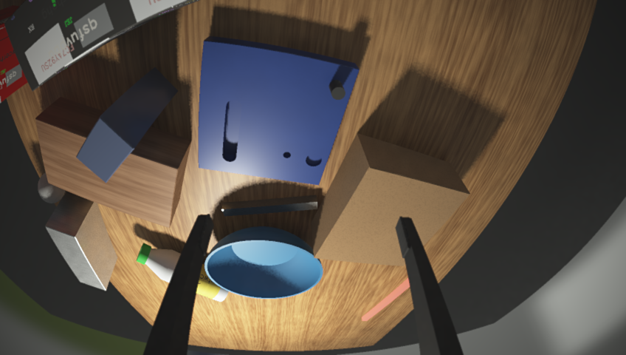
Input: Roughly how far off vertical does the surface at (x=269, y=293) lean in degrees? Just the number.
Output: 15
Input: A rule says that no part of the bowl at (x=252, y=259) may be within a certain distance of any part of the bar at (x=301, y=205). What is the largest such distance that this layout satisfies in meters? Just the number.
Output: 0.018
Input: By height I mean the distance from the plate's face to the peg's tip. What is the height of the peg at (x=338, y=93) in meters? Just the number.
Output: 0.016
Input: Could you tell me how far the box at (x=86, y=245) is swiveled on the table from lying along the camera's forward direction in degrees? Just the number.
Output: 23
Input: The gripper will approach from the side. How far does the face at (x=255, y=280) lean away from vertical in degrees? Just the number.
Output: 37
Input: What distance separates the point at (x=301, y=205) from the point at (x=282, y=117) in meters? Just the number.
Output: 0.115
